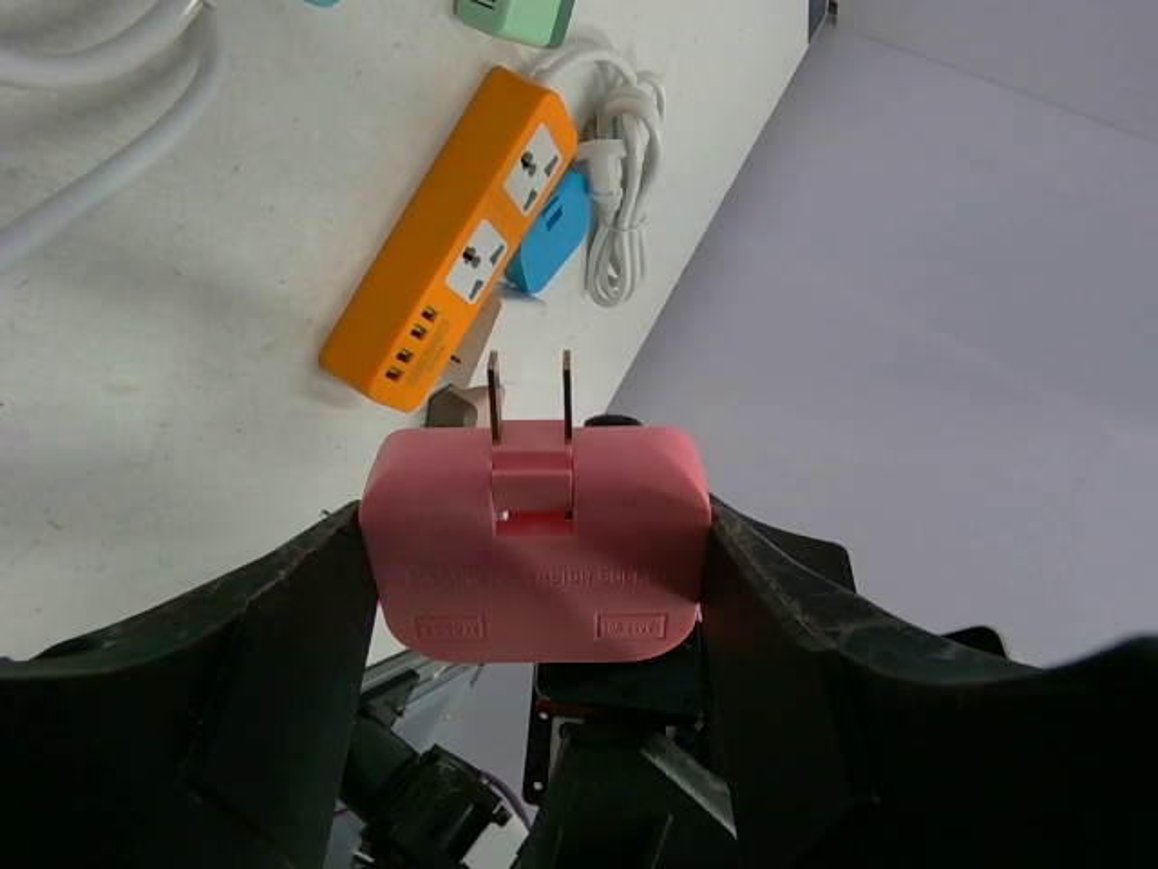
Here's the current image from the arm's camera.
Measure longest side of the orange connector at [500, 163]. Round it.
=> Estimated 0.15 metres.
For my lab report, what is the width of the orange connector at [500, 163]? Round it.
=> It's about 0.05 metres across.
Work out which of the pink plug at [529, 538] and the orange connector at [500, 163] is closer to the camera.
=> That would be the pink plug.
